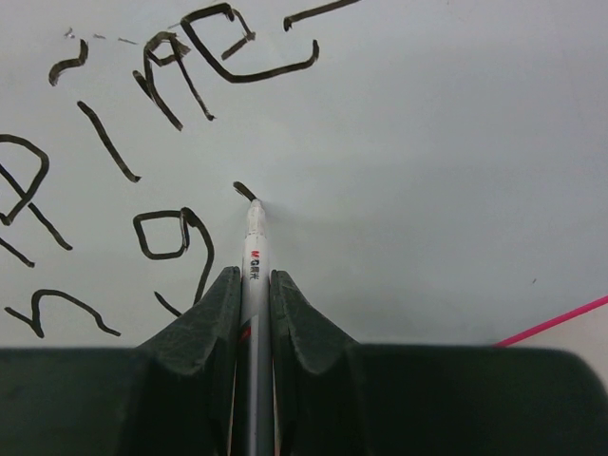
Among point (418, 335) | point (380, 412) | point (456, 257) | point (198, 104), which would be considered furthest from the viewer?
point (418, 335)

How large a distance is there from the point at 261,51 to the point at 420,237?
11.8 cm

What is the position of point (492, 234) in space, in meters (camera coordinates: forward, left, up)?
(0.221, -0.096, -0.003)

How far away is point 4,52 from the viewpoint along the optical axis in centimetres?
13.3

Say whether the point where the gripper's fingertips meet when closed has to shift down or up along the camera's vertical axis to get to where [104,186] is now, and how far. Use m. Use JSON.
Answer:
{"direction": "up", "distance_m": 0.035}

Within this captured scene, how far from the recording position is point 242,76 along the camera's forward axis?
0.511 ft

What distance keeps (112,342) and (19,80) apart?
130 mm

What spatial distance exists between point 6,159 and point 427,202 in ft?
0.60

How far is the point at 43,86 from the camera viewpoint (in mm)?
141

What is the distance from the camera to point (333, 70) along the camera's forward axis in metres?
0.16

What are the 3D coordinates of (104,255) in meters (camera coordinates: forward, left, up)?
(0.178, 0.090, -0.012)

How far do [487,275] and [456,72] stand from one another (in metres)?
0.11

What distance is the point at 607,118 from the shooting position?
0.20 meters

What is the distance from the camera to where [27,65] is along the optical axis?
137 mm

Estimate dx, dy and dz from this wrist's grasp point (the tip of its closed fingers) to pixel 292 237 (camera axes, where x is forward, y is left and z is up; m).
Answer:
(0.047, -0.012, 0.014)

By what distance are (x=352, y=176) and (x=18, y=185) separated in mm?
141

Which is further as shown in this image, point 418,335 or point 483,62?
point 418,335

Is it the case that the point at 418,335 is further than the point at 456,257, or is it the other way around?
the point at 418,335

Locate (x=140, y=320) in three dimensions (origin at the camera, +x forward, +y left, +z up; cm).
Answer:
(20.0, 8.2, -4.7)

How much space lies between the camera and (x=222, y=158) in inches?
6.67

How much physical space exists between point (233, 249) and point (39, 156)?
9.0 centimetres

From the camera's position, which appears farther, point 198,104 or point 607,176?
point 607,176

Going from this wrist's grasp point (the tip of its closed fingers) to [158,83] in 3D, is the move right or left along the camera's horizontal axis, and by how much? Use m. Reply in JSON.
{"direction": "left", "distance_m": 0.037}

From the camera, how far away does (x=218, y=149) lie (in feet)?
0.55

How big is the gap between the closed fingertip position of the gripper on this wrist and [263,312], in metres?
0.03

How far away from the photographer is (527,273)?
0.24 meters

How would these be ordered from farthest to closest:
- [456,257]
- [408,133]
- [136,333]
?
[456,257] → [136,333] → [408,133]
